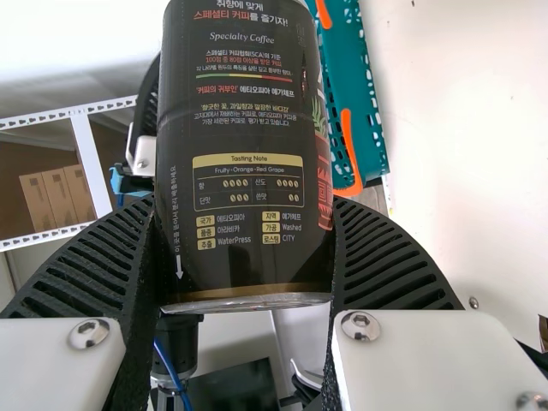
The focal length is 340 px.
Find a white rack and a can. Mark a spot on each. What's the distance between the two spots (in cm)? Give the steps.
White rack: pixel (77, 113), depth ≈ 106.8 cm
Can: pixel (244, 186), depth ≈ 9.4 cm
Offset across the image ≈ 68.8 cm
Depth offset = 106.8 - 9.4 = 97.4 cm
Total distance = √(offset across the image² + depth offset²) = √(68.8² + 97.4²) = 119.2 cm
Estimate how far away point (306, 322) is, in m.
2.636
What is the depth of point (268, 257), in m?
0.092
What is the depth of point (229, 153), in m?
0.095
